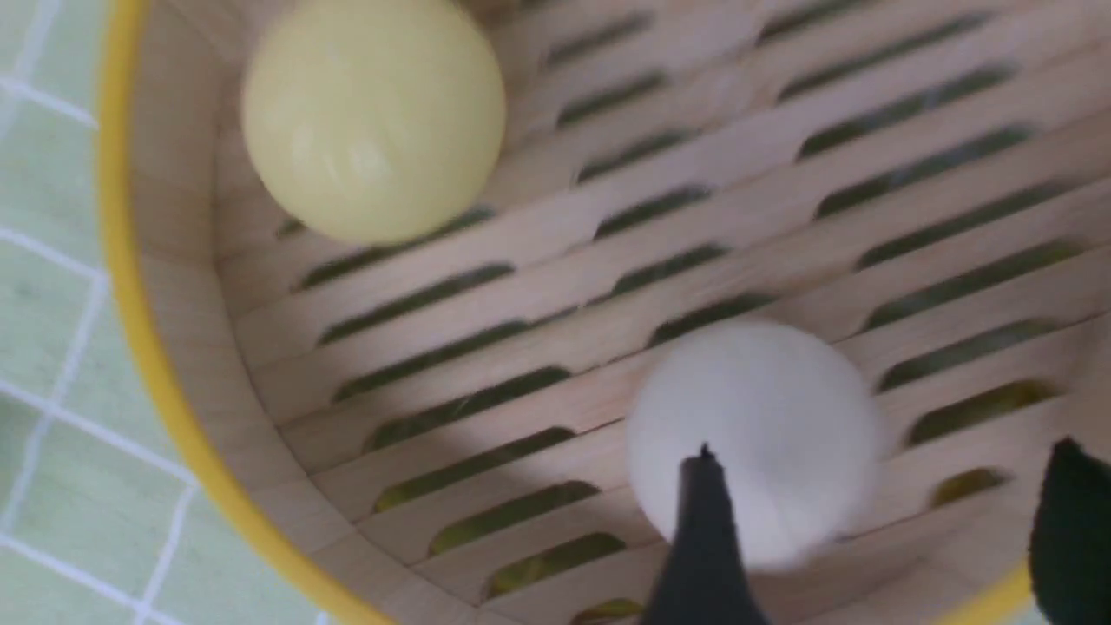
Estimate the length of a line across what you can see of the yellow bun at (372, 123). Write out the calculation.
Actual size: about 5.7 cm
Opposite edges: (240, 123), (506, 123)
Apparent size = 506 - 240 = 266 px
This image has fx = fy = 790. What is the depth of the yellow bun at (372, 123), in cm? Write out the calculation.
Distance from the camera = focal length * actual size / apparent size = 790 * 5.7 / 266 = 16.9 cm
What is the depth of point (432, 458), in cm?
20.3
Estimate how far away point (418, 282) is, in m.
0.203
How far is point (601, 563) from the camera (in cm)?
19.8
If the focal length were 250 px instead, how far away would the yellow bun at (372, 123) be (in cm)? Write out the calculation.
Distance from the camera = focal length * actual size / apparent size = 250 * 5.7 / 266 = 5.4 cm
